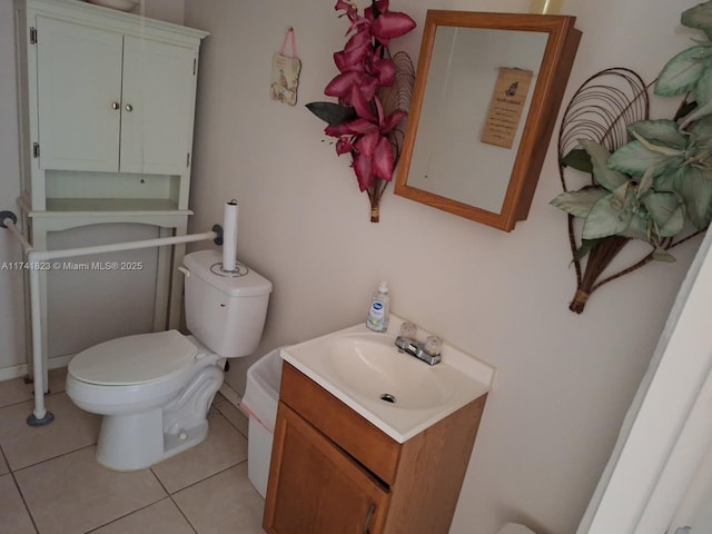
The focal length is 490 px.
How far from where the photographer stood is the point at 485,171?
49.3 inches

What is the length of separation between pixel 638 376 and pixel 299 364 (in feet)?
2.76

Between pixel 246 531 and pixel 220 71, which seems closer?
pixel 246 531

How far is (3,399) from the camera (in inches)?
85.3

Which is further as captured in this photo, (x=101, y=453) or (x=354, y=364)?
(x=101, y=453)

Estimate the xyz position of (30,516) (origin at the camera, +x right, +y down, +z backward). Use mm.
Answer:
(-1106, 849, -1651)

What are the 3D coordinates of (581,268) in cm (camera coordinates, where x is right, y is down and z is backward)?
(55, 0, -119)

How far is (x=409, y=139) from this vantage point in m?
1.37

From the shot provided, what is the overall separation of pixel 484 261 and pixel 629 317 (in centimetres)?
39

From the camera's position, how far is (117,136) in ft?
6.75

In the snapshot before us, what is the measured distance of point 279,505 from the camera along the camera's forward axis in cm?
157

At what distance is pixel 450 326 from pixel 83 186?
5.89ft

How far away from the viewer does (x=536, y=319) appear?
4.22 feet

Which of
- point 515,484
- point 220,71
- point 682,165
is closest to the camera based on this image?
point 682,165

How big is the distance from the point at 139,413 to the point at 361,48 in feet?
5.02

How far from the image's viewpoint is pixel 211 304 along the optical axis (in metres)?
1.98

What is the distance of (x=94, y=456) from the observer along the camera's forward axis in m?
1.95

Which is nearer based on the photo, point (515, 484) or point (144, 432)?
point (515, 484)

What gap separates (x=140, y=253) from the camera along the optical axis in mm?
2451

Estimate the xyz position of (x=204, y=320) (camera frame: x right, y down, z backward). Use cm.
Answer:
(-64, 23, -203)

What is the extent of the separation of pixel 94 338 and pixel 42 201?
813 millimetres

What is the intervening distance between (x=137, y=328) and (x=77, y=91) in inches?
48.2

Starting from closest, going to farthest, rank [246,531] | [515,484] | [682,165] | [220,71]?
[682,165]
[515,484]
[246,531]
[220,71]
